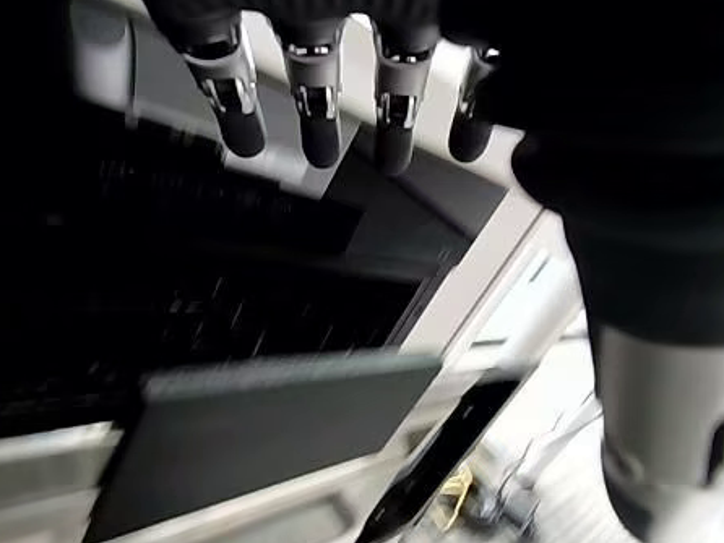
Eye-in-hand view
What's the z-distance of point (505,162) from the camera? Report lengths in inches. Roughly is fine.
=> Along the camera's viewing axis, point (505,162) is 15 in out.
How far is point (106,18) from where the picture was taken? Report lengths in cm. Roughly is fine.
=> The distance between the lens and point (106,18) is 18 cm.
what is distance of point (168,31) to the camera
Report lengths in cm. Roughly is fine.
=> Point (168,31) is at a depth of 9 cm.
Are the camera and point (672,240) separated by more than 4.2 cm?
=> Yes.
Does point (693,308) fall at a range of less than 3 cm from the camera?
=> No.
